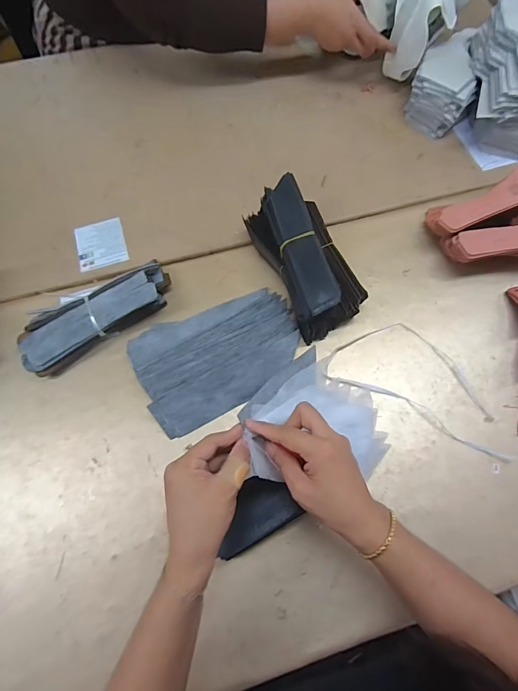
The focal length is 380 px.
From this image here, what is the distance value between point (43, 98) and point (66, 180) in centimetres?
19.5

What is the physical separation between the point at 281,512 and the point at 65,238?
511 mm

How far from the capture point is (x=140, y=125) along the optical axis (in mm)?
691

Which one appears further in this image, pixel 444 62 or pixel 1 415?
pixel 444 62

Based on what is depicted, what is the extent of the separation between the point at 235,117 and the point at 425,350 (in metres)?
0.518

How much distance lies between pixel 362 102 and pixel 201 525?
73.2 centimetres

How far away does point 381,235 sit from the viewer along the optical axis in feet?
1.922

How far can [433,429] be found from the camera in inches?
18.85

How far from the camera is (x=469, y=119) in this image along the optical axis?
639 mm

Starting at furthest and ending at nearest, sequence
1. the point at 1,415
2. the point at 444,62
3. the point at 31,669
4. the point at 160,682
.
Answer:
1. the point at 444,62
2. the point at 1,415
3. the point at 31,669
4. the point at 160,682

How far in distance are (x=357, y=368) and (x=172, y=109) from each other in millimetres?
565

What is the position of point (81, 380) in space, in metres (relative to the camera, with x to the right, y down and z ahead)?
(-0.236, 0.047, 0.546)

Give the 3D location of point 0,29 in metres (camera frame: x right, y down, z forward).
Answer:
(-1.180, -1.457, 1.872)

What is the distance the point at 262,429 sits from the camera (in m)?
0.372

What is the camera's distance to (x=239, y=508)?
426mm

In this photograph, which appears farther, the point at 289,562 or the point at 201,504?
the point at 289,562

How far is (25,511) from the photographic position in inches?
18.95

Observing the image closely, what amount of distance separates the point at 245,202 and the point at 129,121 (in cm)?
27.6

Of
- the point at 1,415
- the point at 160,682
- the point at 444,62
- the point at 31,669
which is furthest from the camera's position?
the point at 444,62

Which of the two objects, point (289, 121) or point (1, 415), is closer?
point (1, 415)

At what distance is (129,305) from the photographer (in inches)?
20.80

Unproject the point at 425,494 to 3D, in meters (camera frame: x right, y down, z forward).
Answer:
(0.203, 0.180, 0.453)

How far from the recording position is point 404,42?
0.595 meters
